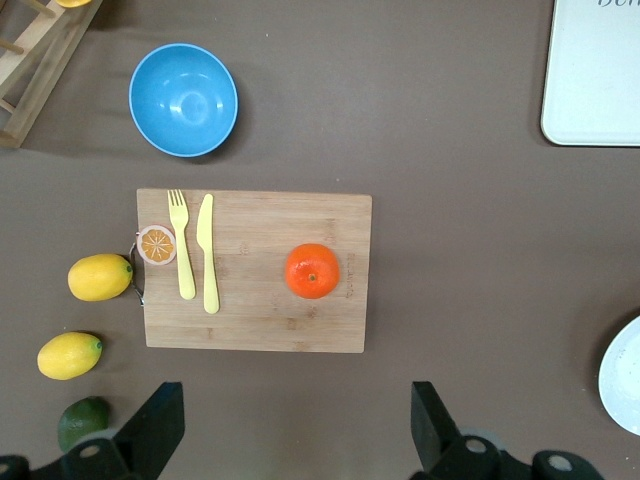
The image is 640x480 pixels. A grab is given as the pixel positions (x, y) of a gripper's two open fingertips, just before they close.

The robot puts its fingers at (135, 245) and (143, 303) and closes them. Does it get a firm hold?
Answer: No

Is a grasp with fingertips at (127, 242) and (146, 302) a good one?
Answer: No

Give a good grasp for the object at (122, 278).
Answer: [[87, 247], [120, 302]]

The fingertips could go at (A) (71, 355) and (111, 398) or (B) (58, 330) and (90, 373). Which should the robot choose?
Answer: B

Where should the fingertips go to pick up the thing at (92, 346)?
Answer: [[53, 330], [93, 374]]

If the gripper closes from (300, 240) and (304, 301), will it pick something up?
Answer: Yes

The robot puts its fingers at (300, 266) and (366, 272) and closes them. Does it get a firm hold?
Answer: No

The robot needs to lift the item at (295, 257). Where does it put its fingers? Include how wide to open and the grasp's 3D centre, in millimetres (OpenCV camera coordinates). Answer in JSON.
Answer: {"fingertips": [[279, 268], [345, 272]], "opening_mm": 90, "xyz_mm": [-14, 36, 530]}

